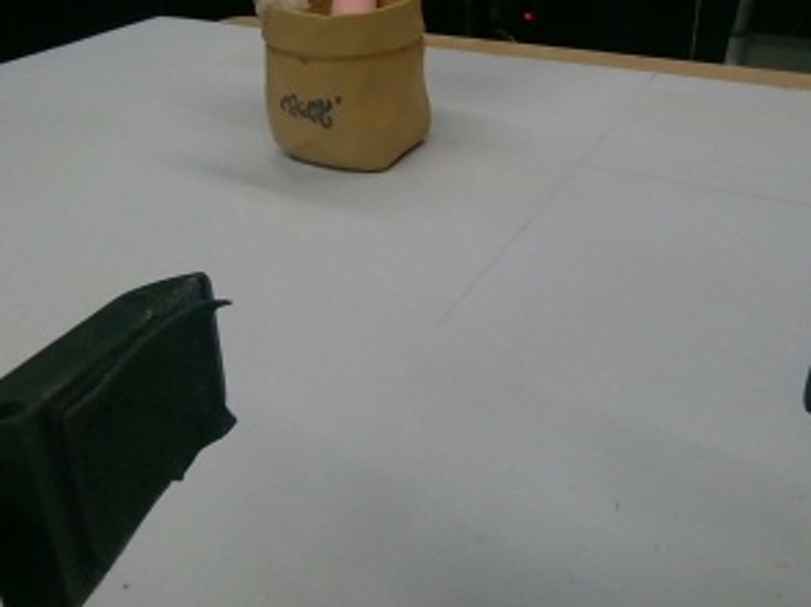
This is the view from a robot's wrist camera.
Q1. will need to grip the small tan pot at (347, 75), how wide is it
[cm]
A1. 7.6 centimeters

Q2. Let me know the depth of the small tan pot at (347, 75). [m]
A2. 0.271 meters

